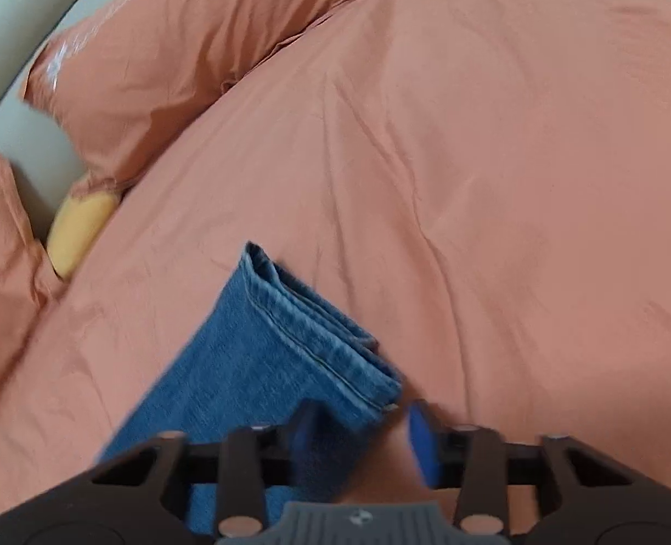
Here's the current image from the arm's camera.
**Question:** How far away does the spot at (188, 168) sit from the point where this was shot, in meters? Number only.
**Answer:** 0.480

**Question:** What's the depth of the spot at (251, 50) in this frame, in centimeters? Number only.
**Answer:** 57.5

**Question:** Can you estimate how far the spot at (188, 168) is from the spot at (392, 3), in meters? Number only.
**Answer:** 0.327

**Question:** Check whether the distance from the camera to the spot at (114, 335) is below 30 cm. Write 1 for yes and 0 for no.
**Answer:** 0

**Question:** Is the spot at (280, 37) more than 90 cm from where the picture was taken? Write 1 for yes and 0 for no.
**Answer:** 0

